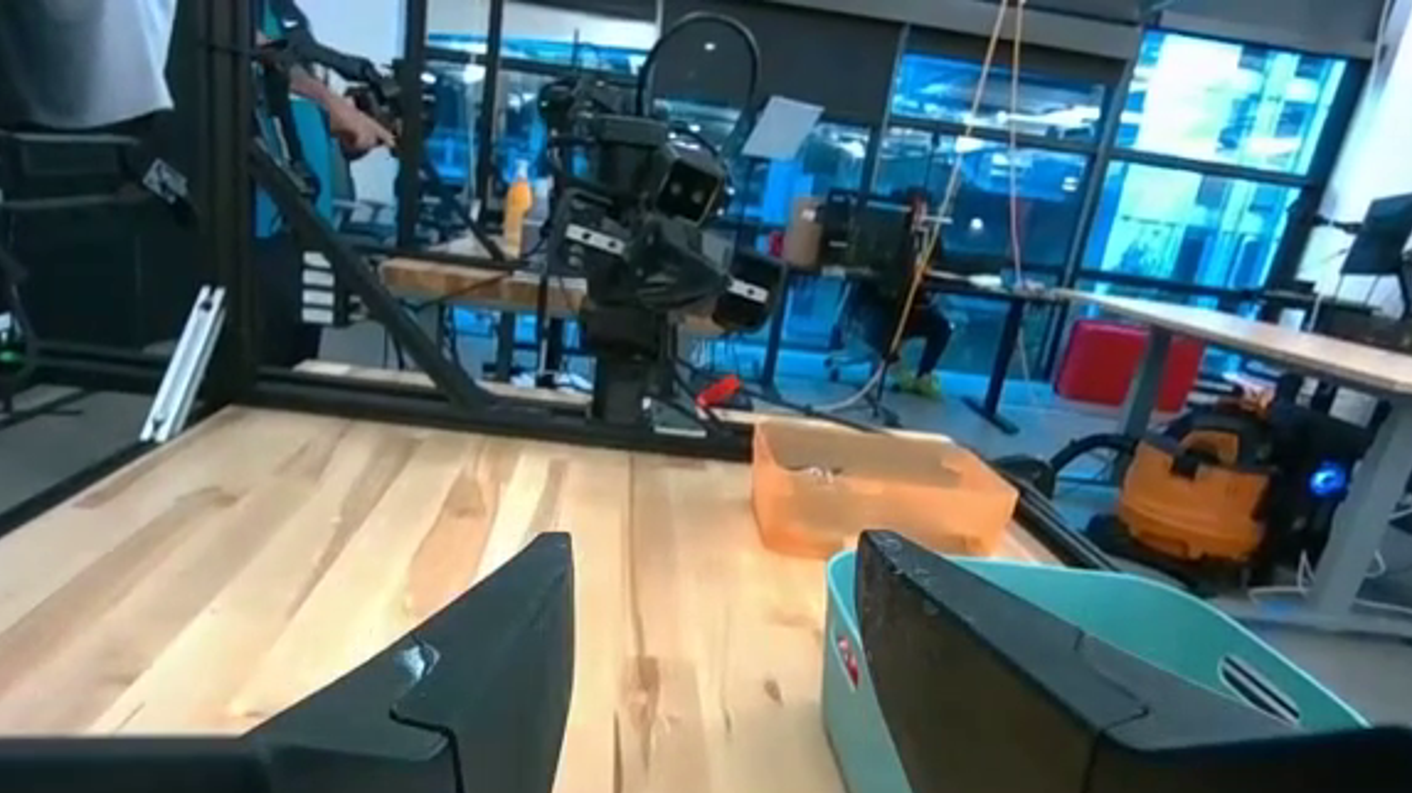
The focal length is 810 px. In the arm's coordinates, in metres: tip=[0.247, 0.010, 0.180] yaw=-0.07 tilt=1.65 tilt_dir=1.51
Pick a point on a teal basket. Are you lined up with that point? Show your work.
Teal basket: at (1144, 616)
Where the gripper would land, going straight down: below the picture
Gap right in the picture ≈ 0.267 m
Gap up in the picture ≈ 0.278 m
Picture right, in the arm's axes = (cos(yaw), sin(yaw)) = (cos(-0.07), sin(-0.07)) = (0.998, -0.070)
Picture up, in the arm's axes = (-sin(yaw), cos(yaw)) = (0.070, 0.998)
Move = gap right × picture right + gap up × picture up = 0.267 × (0.998, -0.070) + 0.278 × (0.070, 0.998) = (0.286, 0.259) m
Target = tip + move = (0.247, 0.010) + (0.286, 0.259) = (0.533, 0.269) m
Distance to move = √(0.286² + 0.259²) = 0.386 m
Lined up (within 0.02 m)? 0.386 ≥ 0.02, so no
